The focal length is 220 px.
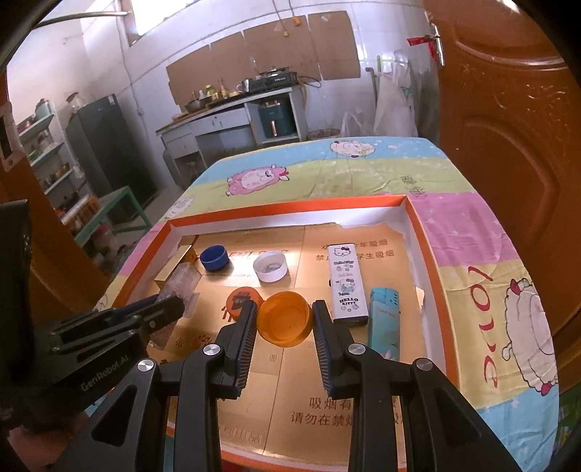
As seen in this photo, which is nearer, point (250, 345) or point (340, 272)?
point (250, 345)

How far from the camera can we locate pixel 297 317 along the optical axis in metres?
0.115

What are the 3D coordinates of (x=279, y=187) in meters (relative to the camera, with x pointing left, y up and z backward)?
(0.011, 0.094, -0.338)

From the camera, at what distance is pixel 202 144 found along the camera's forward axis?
1632mm

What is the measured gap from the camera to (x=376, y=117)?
1.193 metres

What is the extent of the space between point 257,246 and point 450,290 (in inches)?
7.72

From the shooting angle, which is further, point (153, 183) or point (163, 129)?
point (153, 183)

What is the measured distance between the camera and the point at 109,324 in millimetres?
122

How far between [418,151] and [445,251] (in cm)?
27.6

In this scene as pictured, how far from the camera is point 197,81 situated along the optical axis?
1.594 metres

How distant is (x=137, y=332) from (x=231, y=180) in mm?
362

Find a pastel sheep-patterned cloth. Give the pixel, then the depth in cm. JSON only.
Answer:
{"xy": [363, 174], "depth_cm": 31.4}

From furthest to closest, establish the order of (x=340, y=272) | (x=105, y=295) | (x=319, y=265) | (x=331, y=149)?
1. (x=331, y=149)
2. (x=105, y=295)
3. (x=319, y=265)
4. (x=340, y=272)

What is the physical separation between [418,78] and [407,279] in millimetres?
1515

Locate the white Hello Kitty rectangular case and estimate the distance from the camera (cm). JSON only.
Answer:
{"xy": [346, 283], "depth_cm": 16.5}

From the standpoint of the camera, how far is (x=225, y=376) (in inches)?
2.69

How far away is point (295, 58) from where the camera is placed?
4.474 ft

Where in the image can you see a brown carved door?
[508, 127]

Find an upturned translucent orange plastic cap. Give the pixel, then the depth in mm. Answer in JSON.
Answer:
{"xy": [284, 319], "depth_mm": 116}

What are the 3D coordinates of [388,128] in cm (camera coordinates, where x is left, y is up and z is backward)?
(-59.2, 69.9, -107.4)

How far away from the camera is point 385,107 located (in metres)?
1.029

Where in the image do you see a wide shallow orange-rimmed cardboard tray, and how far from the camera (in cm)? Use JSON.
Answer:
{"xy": [428, 261], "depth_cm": 14.8}
